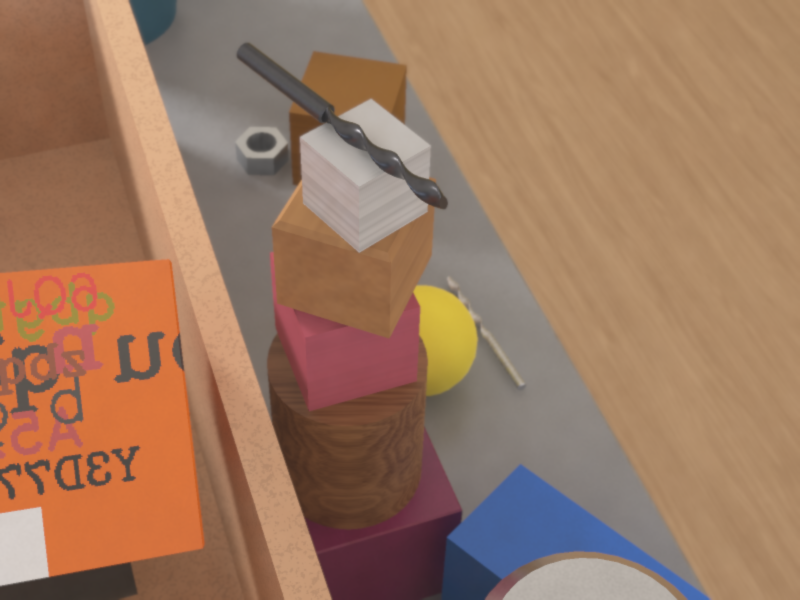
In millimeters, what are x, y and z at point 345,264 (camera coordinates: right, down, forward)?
(-13, -8, 317)

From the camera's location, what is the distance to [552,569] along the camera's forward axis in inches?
11.32

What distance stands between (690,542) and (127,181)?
900mm

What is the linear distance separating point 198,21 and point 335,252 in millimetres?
346

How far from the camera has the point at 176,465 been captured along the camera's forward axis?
313mm

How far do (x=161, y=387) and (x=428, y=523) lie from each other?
0.12 metres

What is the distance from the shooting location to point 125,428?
0.31 metres

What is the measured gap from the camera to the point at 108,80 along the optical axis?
18.93 inches

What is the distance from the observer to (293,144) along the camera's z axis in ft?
1.77

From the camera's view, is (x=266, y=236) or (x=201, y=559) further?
(x=266, y=236)

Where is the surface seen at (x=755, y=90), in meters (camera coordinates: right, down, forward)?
(0.463, -0.273, 1.729)

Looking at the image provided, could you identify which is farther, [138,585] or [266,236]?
[266,236]

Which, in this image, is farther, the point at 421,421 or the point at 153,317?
the point at 421,421

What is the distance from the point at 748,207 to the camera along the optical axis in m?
1.58

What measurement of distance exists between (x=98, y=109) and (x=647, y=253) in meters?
1.06

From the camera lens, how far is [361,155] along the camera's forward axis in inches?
11.85

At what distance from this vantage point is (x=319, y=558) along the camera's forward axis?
0.39 meters
